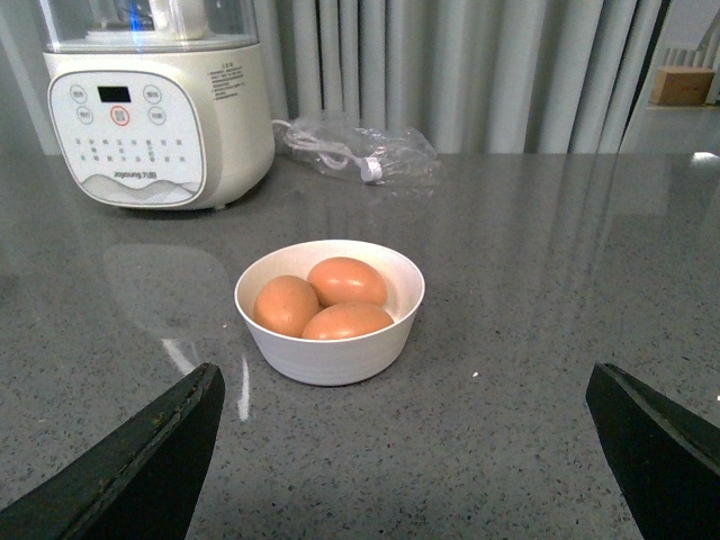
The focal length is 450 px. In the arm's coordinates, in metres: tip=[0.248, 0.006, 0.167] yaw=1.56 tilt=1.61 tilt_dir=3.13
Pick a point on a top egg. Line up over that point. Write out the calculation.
Top egg: pixel (341, 280)
Going straight down, the gripper lands: below the image
Offset right in the image ≈ -0.024 m
Offset up in the image ≈ 0.185 m
Image right, in the arm's axes = (cos(yaw), sin(yaw)) = (cos(1.56), sin(1.56)) = (0.011, 1.000)
Image up, in the arm's axes = (-sin(yaw), cos(yaw)) = (-1.000, 0.011)
Move = offset right · image right + offset up · image up = -0.024 · (0.011, 1.000) + 0.185 · (-1.000, 0.011) = (-0.185, -0.022) m
New position = tip + move = (0.248, 0.006) + (-0.185, -0.022) = (0.063, -0.016) m
Distance to move = √((-0.185)² + (-0.022)²) = 0.186 m
Lined up already (within 0.02 m)? 0.186 ≥ 0.02, so no
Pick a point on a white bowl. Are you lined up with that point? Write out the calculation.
White bowl: pixel (335, 362)
Going straight down, the gripper lands: below the image
Offset right in the image ≈ -0.025 m
Offset up in the image ≈ 0.119 m
Image right, in the arm's axes = (cos(yaw), sin(yaw)) = (cos(1.56), sin(1.56)) = (0.011, 1.000)
Image up, in the arm's axes = (-sin(yaw), cos(yaw)) = (-1.000, 0.011)
Move = offset right · image right + offset up · image up = -0.025 · (0.011, 1.000) + 0.119 · (-1.000, 0.011) = (-0.119, -0.024) m
New position = tip + move = (0.248, 0.006) + (-0.119, -0.024) = (0.129, -0.018) m
Distance to move = √((-0.119)² + (-0.024)²) = 0.121 m
Lined up (within 0.02 m)? 0.121 ≥ 0.02, so no
